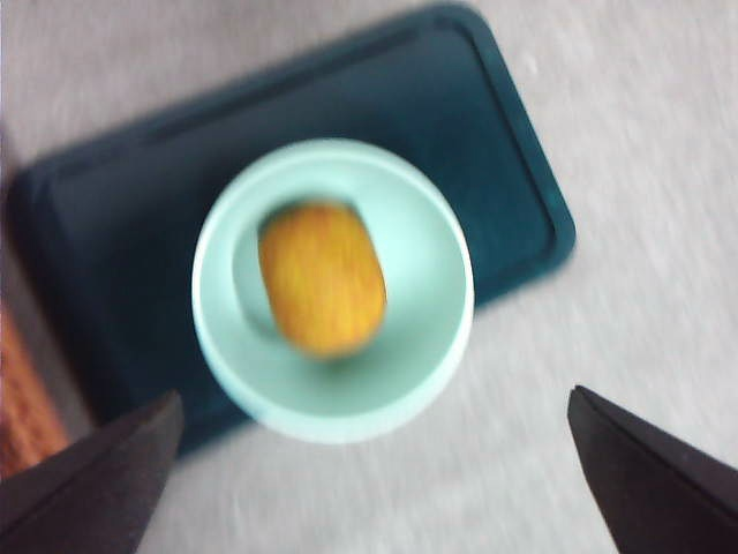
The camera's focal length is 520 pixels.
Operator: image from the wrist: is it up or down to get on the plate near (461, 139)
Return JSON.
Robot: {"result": "up"}
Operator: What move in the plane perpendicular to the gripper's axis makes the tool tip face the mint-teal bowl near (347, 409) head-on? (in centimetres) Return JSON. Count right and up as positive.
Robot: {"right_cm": -1.5, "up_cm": -6.9}
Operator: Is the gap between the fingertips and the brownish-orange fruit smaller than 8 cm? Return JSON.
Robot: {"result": false}
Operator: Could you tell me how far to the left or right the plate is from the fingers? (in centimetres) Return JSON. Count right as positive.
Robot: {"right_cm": 4.7}
